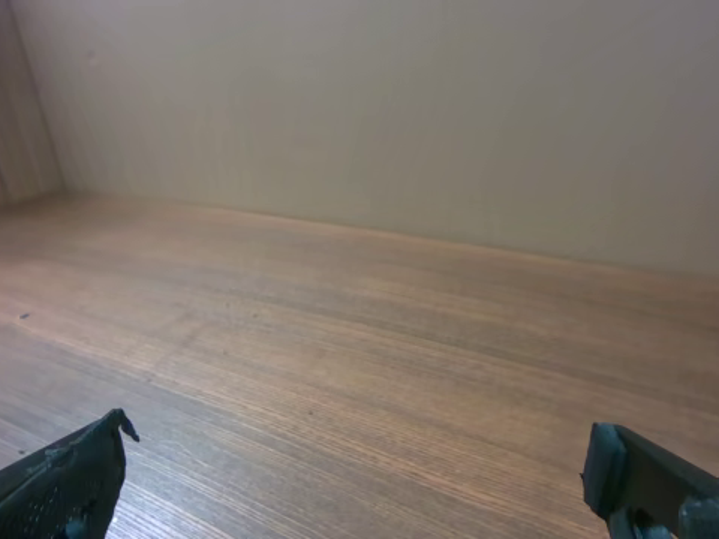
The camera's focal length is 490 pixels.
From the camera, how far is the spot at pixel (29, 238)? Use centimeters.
73.2

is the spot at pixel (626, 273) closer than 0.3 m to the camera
No

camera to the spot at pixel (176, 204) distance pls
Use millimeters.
847

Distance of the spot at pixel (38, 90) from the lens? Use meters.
0.912

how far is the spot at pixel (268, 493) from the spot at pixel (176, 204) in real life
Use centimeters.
65.5

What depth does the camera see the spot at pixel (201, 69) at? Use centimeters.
72.7

